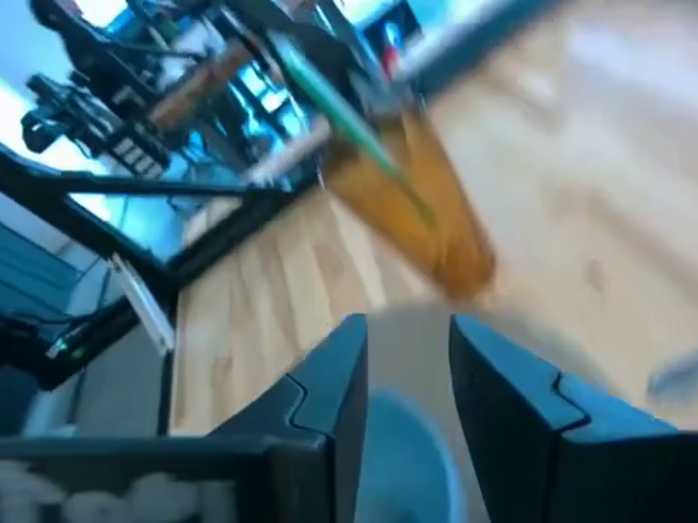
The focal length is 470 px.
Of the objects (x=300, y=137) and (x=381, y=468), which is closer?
(x=381, y=468)

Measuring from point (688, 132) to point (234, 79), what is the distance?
59.01 inches

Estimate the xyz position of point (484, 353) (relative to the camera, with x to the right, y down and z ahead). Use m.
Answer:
(0.024, 0.016, 0.083)

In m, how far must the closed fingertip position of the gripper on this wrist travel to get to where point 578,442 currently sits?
0.054

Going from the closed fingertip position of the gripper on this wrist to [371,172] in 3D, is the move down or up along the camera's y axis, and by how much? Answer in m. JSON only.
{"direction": "up", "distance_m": 0.077}

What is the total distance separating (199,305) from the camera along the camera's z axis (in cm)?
66.4

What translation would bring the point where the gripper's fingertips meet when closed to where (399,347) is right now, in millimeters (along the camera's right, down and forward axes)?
(28, 57, 303)

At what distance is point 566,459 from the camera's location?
0.187 feet

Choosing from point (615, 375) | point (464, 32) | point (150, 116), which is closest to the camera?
point (615, 375)

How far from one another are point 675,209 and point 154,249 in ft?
2.245

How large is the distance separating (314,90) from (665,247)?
264mm

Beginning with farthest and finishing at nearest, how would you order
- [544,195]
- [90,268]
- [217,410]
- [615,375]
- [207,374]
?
[90,268], [207,374], [217,410], [544,195], [615,375]

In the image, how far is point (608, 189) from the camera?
378 mm

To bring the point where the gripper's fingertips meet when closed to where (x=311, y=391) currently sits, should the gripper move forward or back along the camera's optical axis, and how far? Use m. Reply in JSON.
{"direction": "back", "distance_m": 0.039}

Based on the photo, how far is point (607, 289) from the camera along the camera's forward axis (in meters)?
0.329

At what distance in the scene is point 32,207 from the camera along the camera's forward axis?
23.17 inches

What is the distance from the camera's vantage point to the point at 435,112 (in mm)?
606

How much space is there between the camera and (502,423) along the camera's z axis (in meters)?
0.076

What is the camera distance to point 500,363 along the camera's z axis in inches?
3.11

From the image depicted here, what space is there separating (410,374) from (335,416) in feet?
1.109

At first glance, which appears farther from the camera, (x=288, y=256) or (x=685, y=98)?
(x=288, y=256)

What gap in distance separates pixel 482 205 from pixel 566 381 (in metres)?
0.401

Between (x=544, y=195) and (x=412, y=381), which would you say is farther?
(x=544, y=195)

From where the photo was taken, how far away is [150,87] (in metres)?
1.675

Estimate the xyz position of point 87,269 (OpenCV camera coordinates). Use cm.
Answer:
(-189.6, 5.8, 354.0)

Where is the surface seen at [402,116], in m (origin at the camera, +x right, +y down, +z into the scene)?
(0.036, -0.098, 0.319)

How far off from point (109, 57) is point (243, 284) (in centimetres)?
135.2
